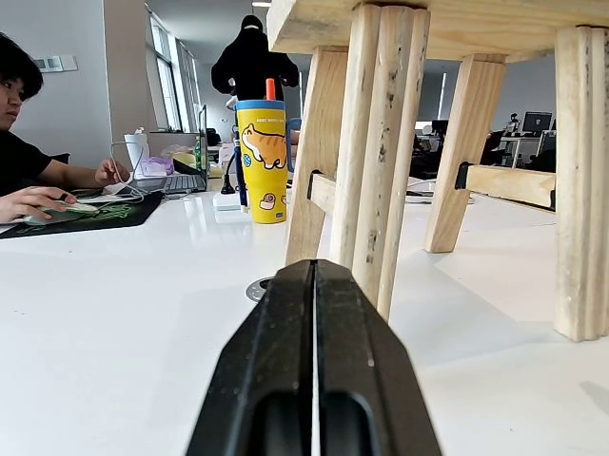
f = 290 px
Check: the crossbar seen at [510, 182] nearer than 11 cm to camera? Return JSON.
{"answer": false}

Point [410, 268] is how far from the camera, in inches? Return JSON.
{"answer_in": 13.4}

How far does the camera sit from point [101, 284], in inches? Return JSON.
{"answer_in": 12.6}

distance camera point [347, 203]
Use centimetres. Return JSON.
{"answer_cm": 16.1}

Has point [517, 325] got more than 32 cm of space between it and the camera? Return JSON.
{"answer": false}

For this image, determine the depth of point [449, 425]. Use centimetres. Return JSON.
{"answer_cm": 15.4}

